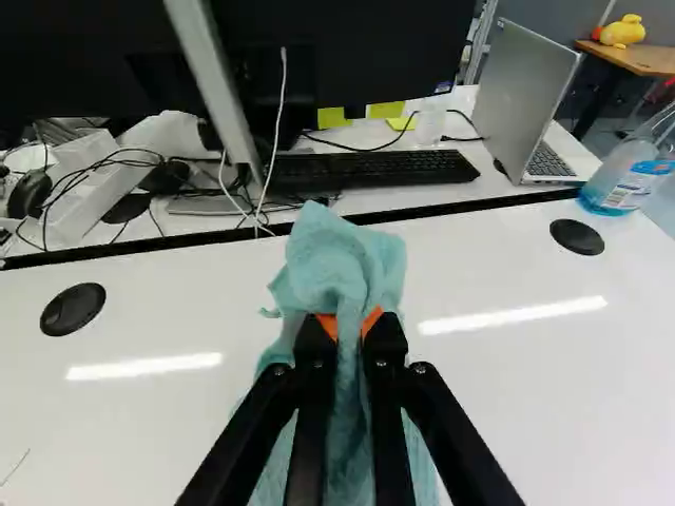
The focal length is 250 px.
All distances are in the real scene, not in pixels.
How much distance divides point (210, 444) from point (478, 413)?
0.969ft

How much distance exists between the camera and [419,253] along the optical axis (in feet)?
1.393

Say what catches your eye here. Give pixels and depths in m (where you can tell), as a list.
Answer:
- black keyboard (369, 170): 0.516 m
- open silver laptop (532, 105): 0.459 m
- pale green cloth towel (343, 259)

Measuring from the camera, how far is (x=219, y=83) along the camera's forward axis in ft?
1.076

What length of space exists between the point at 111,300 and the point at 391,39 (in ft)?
1.941

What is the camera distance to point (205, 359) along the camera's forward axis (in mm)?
316

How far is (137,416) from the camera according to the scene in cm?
27.7

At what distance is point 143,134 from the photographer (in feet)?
1.734

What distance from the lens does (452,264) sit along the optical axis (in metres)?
0.411

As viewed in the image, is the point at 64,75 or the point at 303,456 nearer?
the point at 303,456

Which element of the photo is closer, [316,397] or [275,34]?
[316,397]

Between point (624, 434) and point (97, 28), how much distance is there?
0.833 meters

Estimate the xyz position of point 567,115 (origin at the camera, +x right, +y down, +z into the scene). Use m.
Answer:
(1.786, -1.182, 1.976)

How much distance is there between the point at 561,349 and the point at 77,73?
80.4 centimetres

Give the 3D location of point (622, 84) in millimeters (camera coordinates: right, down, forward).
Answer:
(2061, -1321, 1767)

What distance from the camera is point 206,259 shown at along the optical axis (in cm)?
41.6

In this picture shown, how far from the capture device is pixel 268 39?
36.1 centimetres
